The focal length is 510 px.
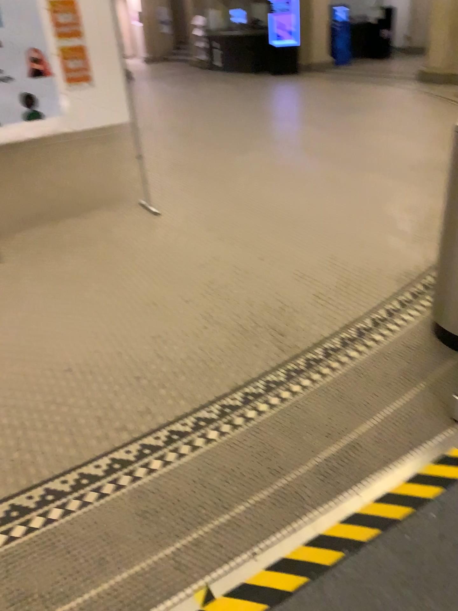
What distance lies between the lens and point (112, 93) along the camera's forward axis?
401 cm

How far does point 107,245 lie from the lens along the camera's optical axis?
12.1 ft

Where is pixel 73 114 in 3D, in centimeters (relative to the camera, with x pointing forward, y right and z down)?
(388, -118, -142)

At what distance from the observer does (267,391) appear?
7.13 feet

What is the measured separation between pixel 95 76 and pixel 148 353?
8.23 ft

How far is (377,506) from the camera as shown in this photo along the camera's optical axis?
5.35ft

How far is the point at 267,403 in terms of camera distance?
2.11 metres

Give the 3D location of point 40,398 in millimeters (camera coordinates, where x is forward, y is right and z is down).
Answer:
(2238, -830, 441)

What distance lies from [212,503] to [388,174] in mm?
3729

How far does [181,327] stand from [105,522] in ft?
3.86

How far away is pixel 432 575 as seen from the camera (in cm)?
143

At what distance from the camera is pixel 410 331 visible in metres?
2.45

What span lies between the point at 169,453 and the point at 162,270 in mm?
1583

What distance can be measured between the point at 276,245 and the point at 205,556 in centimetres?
226

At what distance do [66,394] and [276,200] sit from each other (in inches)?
102

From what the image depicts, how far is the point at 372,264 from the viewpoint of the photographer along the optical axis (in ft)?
10.1

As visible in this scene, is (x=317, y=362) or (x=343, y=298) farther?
(x=343, y=298)

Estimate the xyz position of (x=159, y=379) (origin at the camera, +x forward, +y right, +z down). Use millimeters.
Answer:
(2301, -310, 367)

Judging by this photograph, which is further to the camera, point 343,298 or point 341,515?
point 343,298

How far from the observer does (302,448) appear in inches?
73.9

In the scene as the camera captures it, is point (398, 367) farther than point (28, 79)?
No

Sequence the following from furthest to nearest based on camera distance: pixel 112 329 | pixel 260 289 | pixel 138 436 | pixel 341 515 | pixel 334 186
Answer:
pixel 334 186 → pixel 260 289 → pixel 112 329 → pixel 138 436 → pixel 341 515

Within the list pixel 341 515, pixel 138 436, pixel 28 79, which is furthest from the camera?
pixel 28 79
